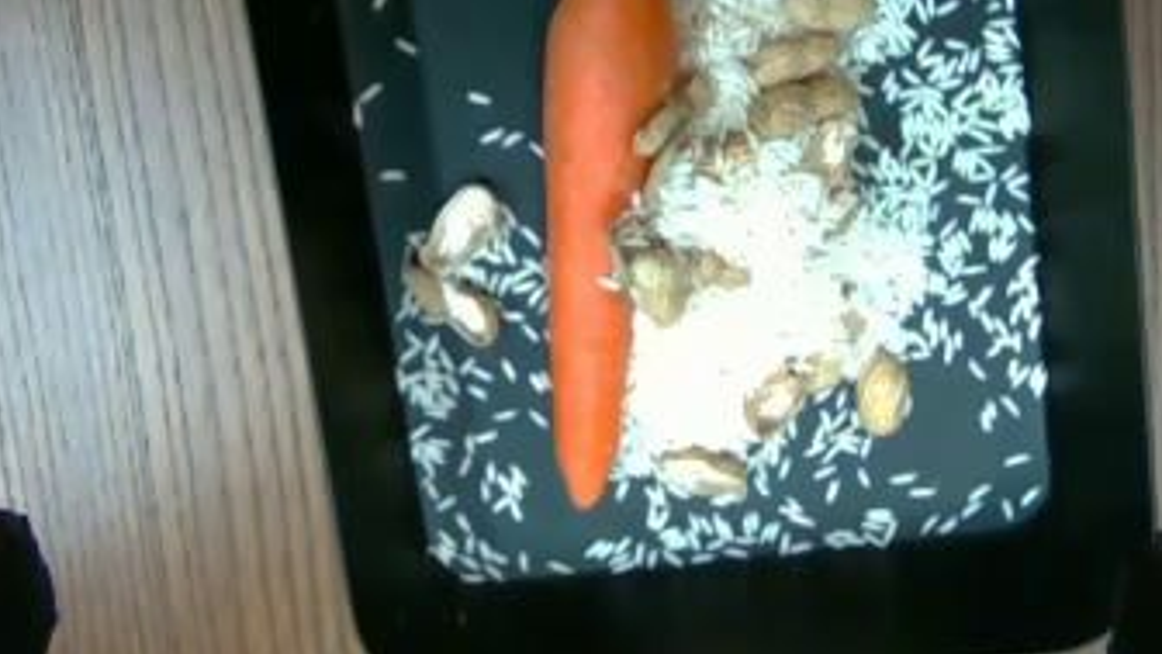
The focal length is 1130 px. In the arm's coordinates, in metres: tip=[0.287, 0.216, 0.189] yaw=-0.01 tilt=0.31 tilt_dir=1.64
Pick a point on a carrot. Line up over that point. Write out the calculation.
Carrot: at (617, 43)
Where the gripper would land: (601, 222)
Error right in the image ≈ 0.003 m
Error up in the image ≈ 0.042 m
Image right, in the arm's axes = (cos(yaw), sin(yaw)) = (cos(-0.01), sin(-0.01)) = (1.000, -0.010)
Image up, in the arm's axes = (-sin(yaw), cos(yaw)) = (0.010, 1.000)
Move = error right × image right + error up × image up = 0.003 × (1.000, -0.010) + 0.042 × (0.010, 1.000) = (0.003, 0.042) m
Target = tip + move = (0.287, 0.216) + (0.003, 0.042) = (0.290, 0.258) m
Distance to move = √(0.003² + 0.042²) = 0.042 m
Lined up before moving (within 0.02 m)? 0.042 ≥ 0.02, so no
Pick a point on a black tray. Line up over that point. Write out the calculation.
Black tray: at (1001, 593)
Where the gripper would land: (601, 222)
Error right in the image ≈ 0.105 m
Error up in the image ≈ -0.102 m
Image right, in the arm's axes = (cos(yaw), sin(yaw)) = (cos(-0.01), sin(-0.01)) = (1.000, -0.010)
Image up, in the arm's axes = (-sin(yaw), cos(yaw)) = (0.010, 1.000)
Move = error right × image right + error up × image up = 0.105 × (1.000, -0.010) + (-0.102) × (0.010, 1.000) = (0.104, -0.103) m
Target = tip + move = (0.287, 0.216) + (0.104, -0.103) = (0.391, 0.113) m
Distance to move = √(0.104² + (-0.103)²) = 0.146 m
Lined up before moving (within 0.02 m)? 0.146 ≥ 0.02, so no
